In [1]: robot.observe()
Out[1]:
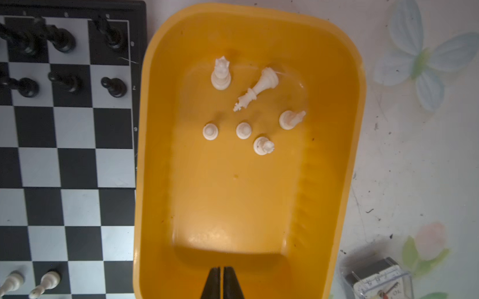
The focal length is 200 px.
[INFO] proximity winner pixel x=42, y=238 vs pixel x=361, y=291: pixel x=42, y=238
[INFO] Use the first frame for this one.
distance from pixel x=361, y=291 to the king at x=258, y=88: 22.9 cm
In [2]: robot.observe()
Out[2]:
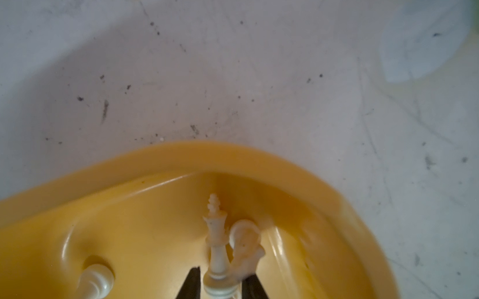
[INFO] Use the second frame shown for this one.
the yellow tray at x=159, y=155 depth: 3.9 cm
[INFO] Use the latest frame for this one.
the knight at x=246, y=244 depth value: 9.1 cm
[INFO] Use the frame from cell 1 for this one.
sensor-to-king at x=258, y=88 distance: 19.6 cm
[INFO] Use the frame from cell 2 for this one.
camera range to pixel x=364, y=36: 10.3 cm
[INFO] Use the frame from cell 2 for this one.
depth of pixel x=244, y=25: 10.0 cm
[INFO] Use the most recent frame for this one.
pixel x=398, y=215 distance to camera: 11.5 cm
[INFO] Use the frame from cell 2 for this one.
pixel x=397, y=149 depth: 11.0 cm
